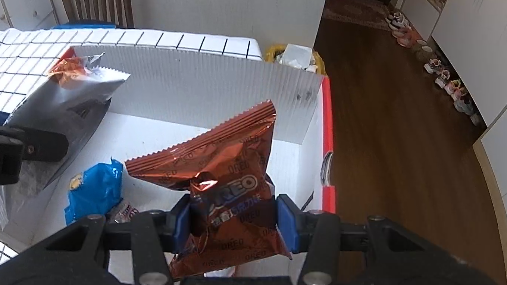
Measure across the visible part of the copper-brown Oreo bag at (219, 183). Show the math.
Real span ≈ 6.8 cm
Endpoints: (199, 135), (253, 261)
Span in pixels = √((253 − 199)² + (261 − 135)²) = 137 px
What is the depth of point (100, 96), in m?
0.150
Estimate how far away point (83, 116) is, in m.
0.152
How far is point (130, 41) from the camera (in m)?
0.446
